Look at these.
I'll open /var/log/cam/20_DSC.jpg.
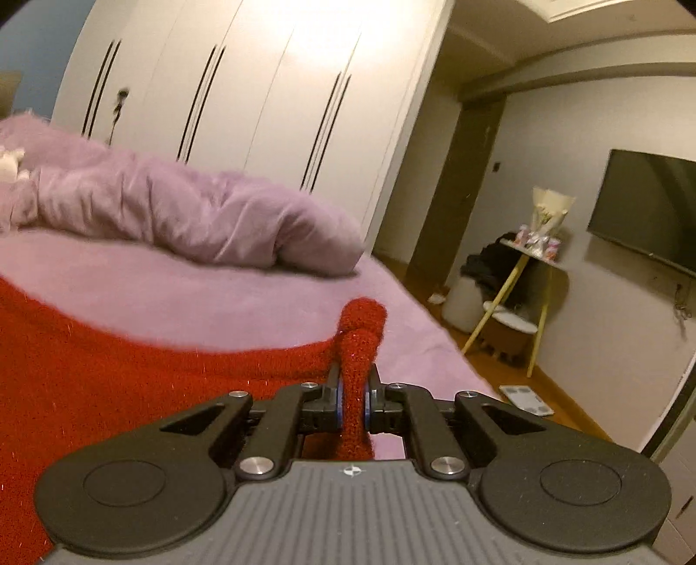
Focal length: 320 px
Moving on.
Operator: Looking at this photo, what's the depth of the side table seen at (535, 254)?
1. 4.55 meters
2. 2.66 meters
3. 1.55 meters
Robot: 3. 1.55 meters
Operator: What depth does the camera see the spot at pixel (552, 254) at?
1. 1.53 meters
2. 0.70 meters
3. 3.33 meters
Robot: 1. 1.53 meters
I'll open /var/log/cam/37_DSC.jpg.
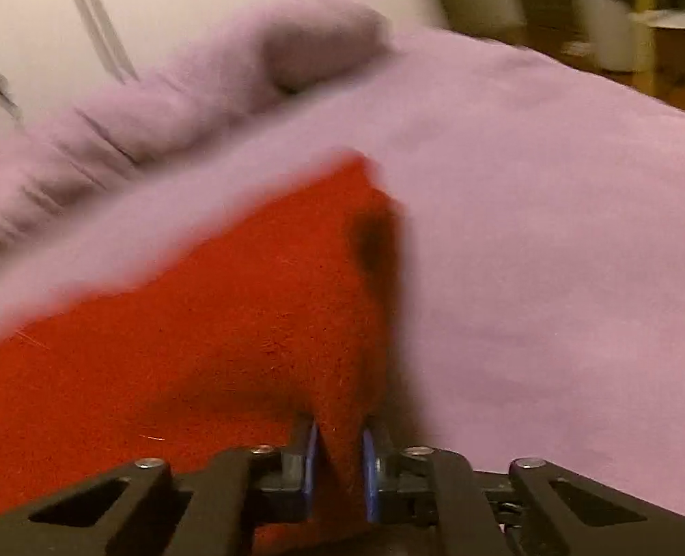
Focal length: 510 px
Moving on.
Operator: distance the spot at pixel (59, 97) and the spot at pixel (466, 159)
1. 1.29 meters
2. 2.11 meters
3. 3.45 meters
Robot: 2. 2.11 meters
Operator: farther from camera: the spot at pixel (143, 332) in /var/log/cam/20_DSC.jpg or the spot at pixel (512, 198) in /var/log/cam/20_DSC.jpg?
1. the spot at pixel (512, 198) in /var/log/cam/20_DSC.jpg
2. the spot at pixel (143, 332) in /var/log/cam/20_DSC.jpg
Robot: 1. the spot at pixel (512, 198) in /var/log/cam/20_DSC.jpg
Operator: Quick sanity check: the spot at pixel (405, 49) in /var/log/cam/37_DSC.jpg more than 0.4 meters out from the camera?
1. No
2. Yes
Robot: 2. Yes
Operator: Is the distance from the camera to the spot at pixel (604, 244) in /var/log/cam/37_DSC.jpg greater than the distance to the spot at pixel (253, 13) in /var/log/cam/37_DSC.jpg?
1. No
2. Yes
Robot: 1. No
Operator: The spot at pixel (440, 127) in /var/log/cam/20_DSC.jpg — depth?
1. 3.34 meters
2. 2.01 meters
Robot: 1. 3.34 meters
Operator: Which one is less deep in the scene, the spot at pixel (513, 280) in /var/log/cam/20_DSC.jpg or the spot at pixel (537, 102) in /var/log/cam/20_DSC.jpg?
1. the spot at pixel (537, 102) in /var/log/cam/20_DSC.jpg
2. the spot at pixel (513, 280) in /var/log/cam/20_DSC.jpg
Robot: 2. the spot at pixel (513, 280) in /var/log/cam/20_DSC.jpg
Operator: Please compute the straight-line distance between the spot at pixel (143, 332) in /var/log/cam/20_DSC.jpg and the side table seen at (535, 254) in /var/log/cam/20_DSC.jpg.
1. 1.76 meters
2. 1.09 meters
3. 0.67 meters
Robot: 1. 1.76 meters
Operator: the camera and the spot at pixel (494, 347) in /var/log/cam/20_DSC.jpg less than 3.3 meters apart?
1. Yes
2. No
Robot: 1. Yes
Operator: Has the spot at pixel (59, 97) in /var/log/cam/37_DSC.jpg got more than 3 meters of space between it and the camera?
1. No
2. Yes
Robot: 1. No
